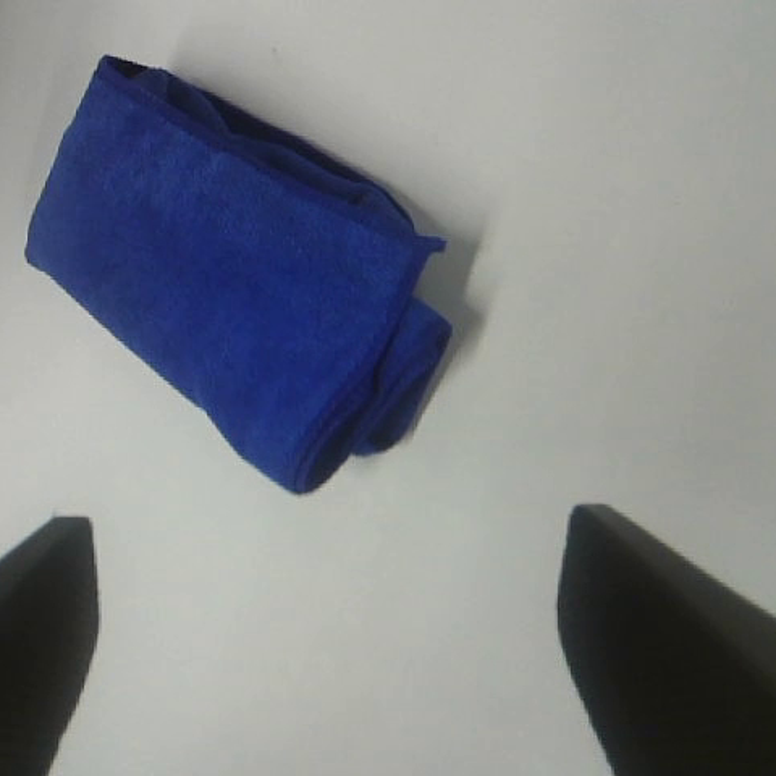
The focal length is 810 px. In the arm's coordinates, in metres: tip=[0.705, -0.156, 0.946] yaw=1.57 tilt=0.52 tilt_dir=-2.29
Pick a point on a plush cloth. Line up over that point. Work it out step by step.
Plush cloth: pixel (254, 267)
Going straight down, the gripper lands at: (517, 432)
Offset right in the picture ~ -0.077 m
Offset up in the picture ~ 0.058 m
Picture right, in the arm's axes = (cos(yaw), sin(yaw)) = (cos(1.57), sin(1.57)) = (0.001, 1.000)
Picture up, in the arm's axes = (-sin(yaw), cos(yaw)) = (-1.000, 0.001)
Move = offset right * picture right + offset up * picture up = -0.077 * (0.001, 1.000) + 0.058 * (-1.000, 0.001) = (-0.058, -0.077) m
New position = tip + move = (0.705, -0.156) + (-0.058, -0.077) = (0.647, -0.233) m
Length of the move = sqrt((-0.058)**2 + (-0.077)**2) = 0.096 m
Lined up before the move (within 0.02 m)? 0.096 >= 0.02, so no
